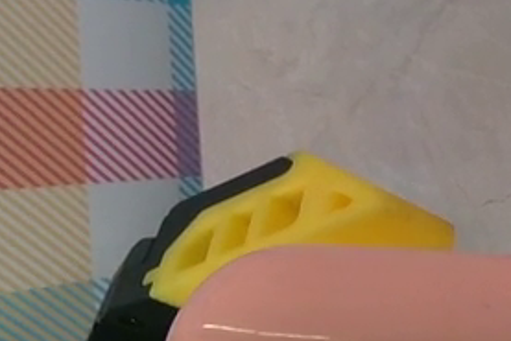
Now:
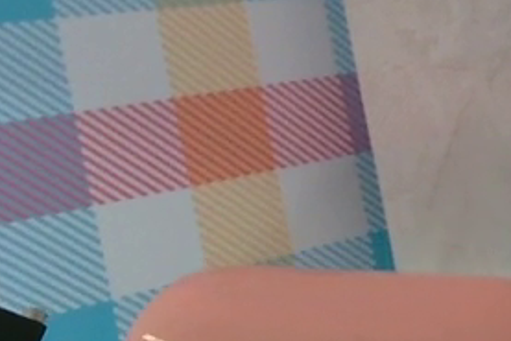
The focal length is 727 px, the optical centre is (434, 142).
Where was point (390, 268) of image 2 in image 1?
hidden
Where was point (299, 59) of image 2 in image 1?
[131, 67]
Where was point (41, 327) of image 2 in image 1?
moved
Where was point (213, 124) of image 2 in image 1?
[18, 123]
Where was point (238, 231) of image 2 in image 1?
[31, 248]
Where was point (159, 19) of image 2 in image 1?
out of view
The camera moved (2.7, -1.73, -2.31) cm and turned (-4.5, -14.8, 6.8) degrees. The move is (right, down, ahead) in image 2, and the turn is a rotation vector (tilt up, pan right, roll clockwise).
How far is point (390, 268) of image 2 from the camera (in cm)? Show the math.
Match in image 1: hidden, so can't triangulate
Estimated depth: about 79.1 cm
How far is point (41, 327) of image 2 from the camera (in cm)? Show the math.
Match in image 1: it moved, so can't triangulate
Estimated depth: about 15.8 cm
